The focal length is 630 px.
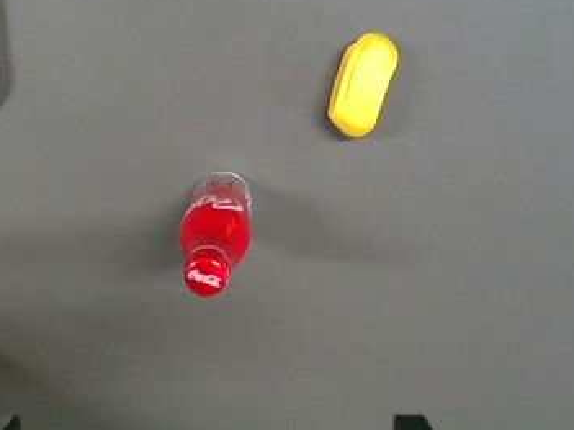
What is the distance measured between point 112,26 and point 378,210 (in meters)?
0.277

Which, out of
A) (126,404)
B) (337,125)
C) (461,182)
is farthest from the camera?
(126,404)

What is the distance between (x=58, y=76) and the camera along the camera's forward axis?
518 millimetres

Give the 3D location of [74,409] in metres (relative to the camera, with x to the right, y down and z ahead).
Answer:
(-0.211, 0.194, 0.612)

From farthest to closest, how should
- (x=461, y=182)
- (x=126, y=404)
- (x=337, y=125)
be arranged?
(x=126, y=404), (x=461, y=182), (x=337, y=125)

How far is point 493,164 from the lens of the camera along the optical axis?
1.843 feet

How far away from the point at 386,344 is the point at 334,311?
6.1 centimetres

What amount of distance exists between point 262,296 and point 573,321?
0.961 feet

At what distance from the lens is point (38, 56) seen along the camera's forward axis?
51.2cm

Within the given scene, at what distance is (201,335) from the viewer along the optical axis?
59.5cm

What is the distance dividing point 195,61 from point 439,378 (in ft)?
1.235

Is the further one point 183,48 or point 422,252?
point 422,252

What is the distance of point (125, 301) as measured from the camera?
0.581m

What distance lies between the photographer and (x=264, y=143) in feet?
1.787

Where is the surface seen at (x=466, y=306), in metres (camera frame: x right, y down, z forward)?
(0.166, 0.085, 0.600)

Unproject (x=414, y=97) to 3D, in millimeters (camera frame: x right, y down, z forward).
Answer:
(107, -100, 541)

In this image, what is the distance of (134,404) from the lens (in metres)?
0.613

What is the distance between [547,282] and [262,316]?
264 millimetres

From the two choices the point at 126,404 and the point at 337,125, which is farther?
the point at 126,404

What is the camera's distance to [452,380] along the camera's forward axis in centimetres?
62.2

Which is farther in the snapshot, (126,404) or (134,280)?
(126,404)

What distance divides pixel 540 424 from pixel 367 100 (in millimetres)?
382

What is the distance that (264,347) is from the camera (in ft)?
1.974
